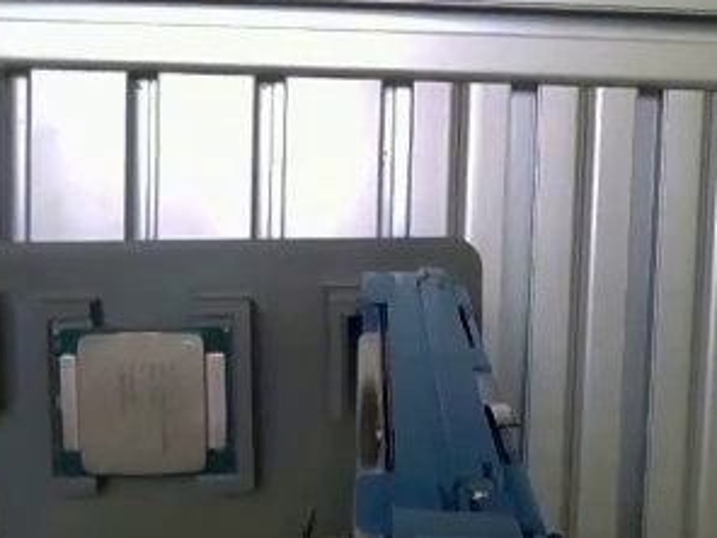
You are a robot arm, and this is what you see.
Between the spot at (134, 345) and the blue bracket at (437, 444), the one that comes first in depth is the blue bracket at (437, 444).
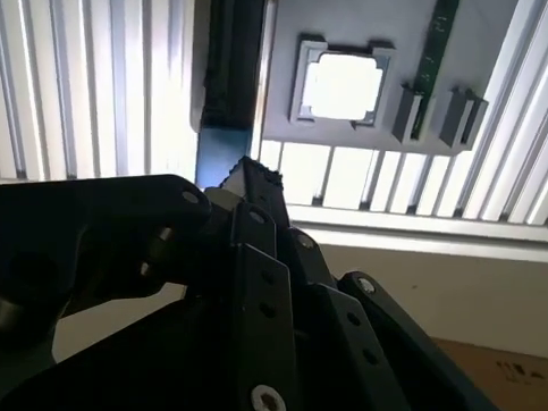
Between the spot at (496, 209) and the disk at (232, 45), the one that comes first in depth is the disk at (232, 45).
